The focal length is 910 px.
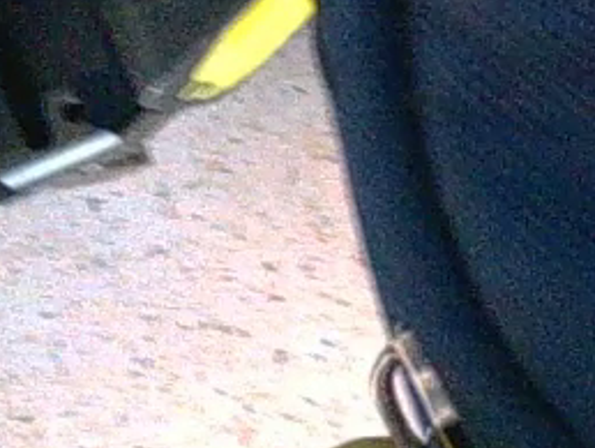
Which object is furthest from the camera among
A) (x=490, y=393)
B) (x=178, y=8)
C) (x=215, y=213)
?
(x=215, y=213)

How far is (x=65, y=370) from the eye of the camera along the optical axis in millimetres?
276

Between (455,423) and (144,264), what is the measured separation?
180 millimetres

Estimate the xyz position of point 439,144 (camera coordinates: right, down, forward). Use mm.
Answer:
(12, -7, 78)

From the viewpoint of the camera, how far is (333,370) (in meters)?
0.22

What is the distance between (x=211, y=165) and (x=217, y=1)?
0.422ft

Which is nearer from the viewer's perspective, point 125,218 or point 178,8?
point 178,8

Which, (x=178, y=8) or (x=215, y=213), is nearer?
(x=178, y=8)

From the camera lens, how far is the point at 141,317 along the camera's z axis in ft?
0.83

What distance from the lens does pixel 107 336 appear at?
0.863 ft

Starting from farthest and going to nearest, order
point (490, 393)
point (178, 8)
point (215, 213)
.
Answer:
point (215, 213) → point (178, 8) → point (490, 393)

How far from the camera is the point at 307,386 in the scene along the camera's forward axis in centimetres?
22.2

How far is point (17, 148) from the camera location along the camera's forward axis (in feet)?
0.37

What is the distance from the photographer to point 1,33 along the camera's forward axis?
0.371 ft

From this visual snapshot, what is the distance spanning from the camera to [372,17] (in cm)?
7.9

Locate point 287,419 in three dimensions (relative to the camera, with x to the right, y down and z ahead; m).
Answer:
(-0.002, 0.047, 0.227)

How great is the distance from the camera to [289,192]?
21.8 cm

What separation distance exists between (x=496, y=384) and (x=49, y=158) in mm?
64

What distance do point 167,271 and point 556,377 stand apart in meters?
0.18

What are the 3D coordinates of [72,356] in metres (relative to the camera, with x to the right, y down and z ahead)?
(-0.064, 0.038, 0.274)

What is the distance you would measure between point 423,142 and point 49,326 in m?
0.22

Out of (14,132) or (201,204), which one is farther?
(201,204)
